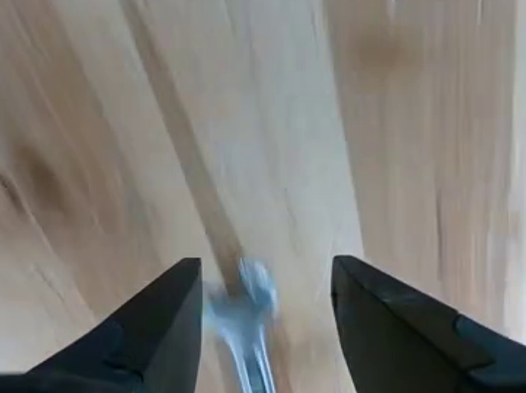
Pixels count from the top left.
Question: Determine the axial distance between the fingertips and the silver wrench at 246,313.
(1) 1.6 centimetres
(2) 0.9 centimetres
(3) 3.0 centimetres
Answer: (3) 3.0 centimetres

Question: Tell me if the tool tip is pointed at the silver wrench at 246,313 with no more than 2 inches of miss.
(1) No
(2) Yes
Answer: (2) Yes

